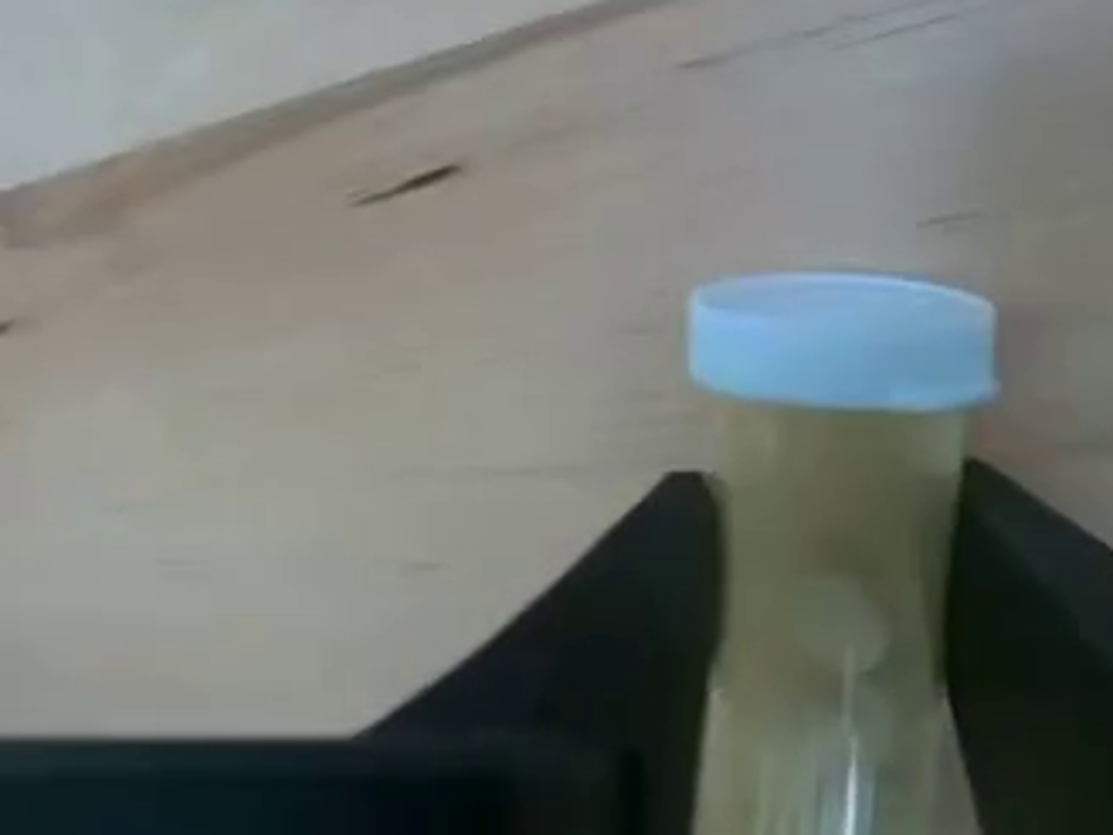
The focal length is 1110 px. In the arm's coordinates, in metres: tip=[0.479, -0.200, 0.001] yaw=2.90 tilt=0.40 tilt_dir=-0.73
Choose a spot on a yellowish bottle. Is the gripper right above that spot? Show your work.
Yellowish bottle: at (836, 588)
Going straight down, the gripper lands at: (813, 517)
Offset right in the picture ≈ 0.004 m
Offset up in the picture ≈ -0.003 m
Picture right, in the arm's axes = (cos(yaw), sin(yaw)) = (cos(2.90), sin(2.90)) = (-0.971, 0.239)
Picture up, in the arm's axes = (-sin(yaw), cos(yaw)) = (-0.239, -0.971)
Move = offset right × picture right + offset up × picture up = 0.004 × (-0.971, 0.239) + (-0.003) × (-0.239, -0.971) = (-0.003, 0.004) m
Target = tip + move = (0.479, -0.200) + (-0.003, 0.004) = (0.476, -0.196) m
Distance to move = √((-0.003)² + 0.004²) = 0.005 m
Lined up (within 0.02 m)? 0.005 < 0.02, so yes
